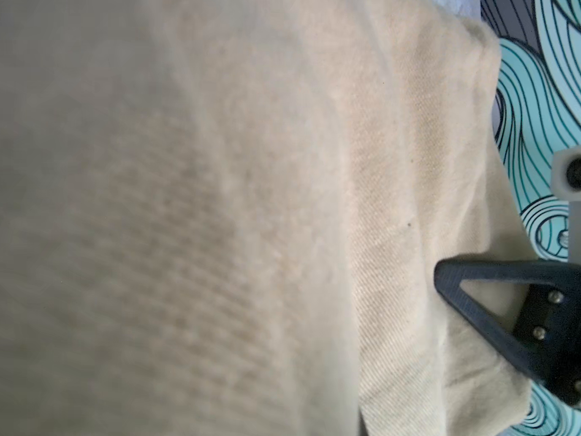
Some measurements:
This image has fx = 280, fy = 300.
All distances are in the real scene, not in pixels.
- Q: distance between point (430, 127) and point (443, 87)?
- I'd say 2.3 cm.
- Work out how far point (430, 127) is from the camera's viewpoint.
- Maybe 15.3 cm.
- How far into the scene is point (443, 87), counting from the camera?
- It's roughly 15.4 cm from the lens.
- Checking: how far is point (369, 262) from my camera right now?
- That's 11.6 cm.
- Find the distance between point (396, 48) and the camera.
- I'd estimate 13.8 cm.
- I'd like to know which is nearer the camera: point (542, 295) or point (548, 66).
- Point (542, 295) is nearer.
